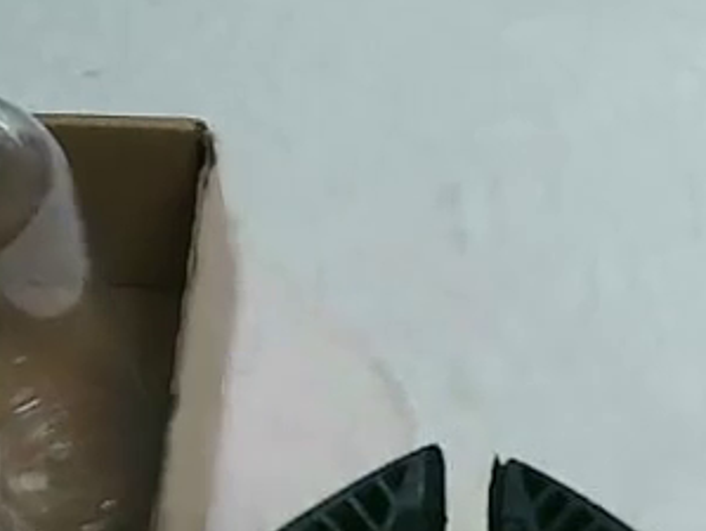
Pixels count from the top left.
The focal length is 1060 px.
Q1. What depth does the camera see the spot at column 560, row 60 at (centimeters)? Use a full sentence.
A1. The camera sees the spot at column 560, row 60 at a depth of 34.1 centimeters.

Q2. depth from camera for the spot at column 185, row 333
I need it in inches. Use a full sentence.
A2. The distance from the camera to the spot at column 185, row 333 is 8.2 inches.

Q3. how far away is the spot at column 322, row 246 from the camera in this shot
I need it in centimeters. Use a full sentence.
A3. The spot at column 322, row 246 sits 29.1 centimeters from the camera.

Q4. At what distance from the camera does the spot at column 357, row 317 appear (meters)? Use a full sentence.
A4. The distance between the lens and the spot at column 357, row 317 is 0.274 meters.

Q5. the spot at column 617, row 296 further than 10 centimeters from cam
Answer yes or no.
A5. Yes.

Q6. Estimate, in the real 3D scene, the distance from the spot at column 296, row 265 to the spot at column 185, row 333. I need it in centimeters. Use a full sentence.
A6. Measured point to point, the spot at column 296, row 265 and the spot at column 185, row 333 are 8.2 centimeters apart.

